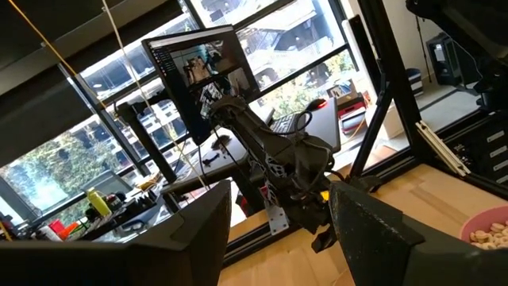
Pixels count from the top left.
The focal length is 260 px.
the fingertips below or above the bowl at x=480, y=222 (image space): above
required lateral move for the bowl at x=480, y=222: right
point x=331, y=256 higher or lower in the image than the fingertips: lower
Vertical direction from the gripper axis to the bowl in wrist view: down
